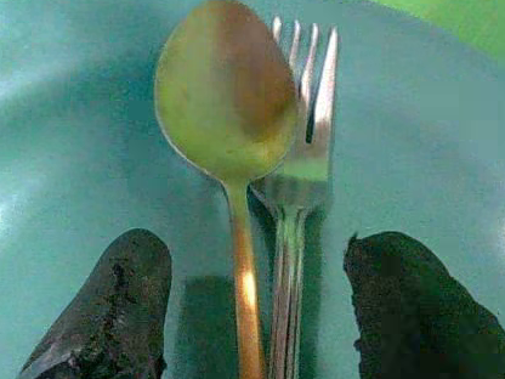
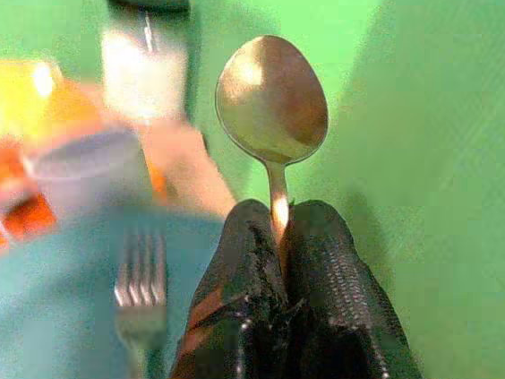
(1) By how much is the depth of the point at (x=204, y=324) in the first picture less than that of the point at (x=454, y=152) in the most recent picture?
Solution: 1.0 inches
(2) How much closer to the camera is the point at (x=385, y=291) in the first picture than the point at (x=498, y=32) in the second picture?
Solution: 1.2 inches
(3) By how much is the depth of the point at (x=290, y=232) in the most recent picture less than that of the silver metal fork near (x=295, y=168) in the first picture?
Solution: 1.8 inches
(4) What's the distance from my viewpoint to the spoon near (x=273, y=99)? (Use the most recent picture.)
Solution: Approximately 4.6 inches
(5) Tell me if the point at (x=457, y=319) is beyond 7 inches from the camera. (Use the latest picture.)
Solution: No
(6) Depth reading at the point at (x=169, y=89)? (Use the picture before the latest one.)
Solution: Approximately 5.0 inches
